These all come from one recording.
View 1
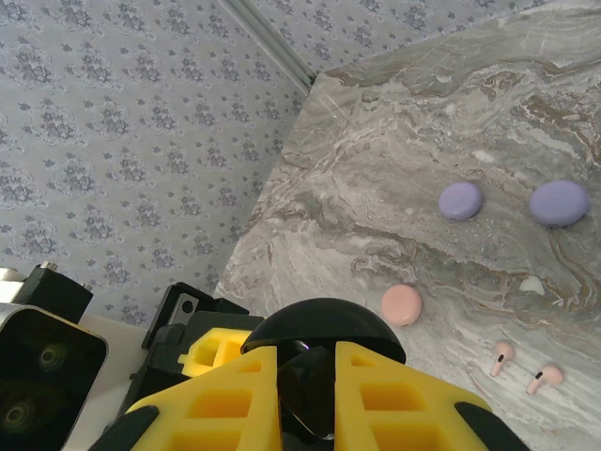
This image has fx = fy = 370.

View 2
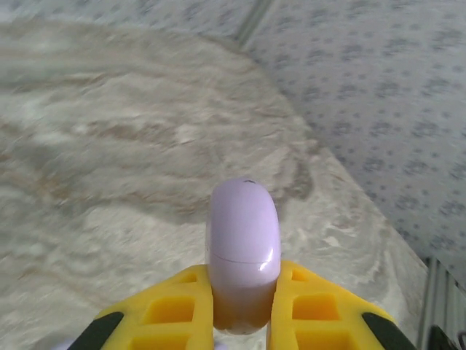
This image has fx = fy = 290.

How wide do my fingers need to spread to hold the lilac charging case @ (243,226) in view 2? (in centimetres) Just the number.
2.0
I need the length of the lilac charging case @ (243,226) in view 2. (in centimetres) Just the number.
4.4
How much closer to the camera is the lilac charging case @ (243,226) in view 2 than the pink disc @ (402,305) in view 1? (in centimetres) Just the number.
34.4
